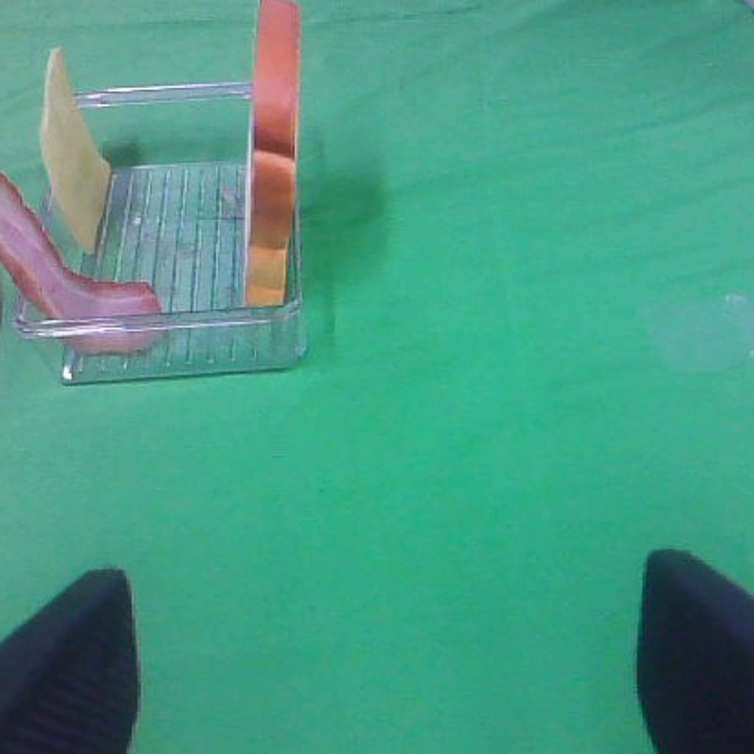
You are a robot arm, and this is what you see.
Need the left-right offset of the bacon strip at 11,227 wrt the fingertips. A rough figure will do.
It comes to 6 inches left.

how far in front of the tool tip is the bacon strip at 11,227, along the approach
A rough figure will do.
About 13 inches, forward only.

